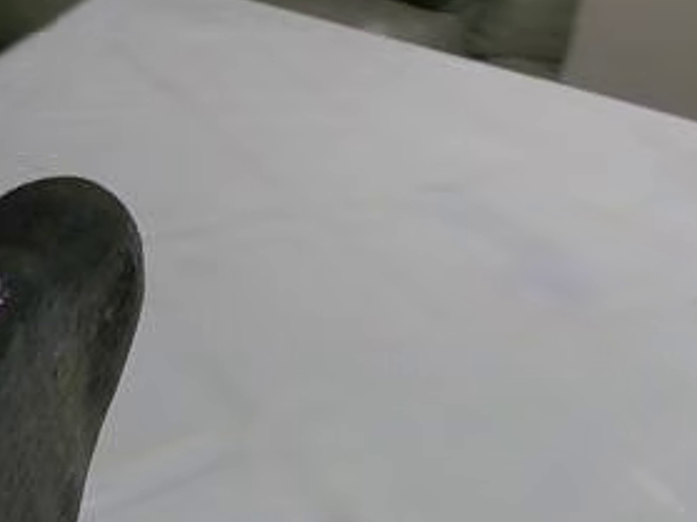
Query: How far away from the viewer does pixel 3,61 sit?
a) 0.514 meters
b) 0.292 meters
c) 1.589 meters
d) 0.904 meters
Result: a
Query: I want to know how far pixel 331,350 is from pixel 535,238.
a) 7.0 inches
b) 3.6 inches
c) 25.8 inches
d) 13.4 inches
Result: a
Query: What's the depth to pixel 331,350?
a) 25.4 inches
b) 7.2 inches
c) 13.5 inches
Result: c
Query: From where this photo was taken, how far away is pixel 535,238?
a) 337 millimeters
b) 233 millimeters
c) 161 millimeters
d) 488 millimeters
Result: d
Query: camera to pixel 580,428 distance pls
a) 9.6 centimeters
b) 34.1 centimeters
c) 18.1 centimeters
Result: b
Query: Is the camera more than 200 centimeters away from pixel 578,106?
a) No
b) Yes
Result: a
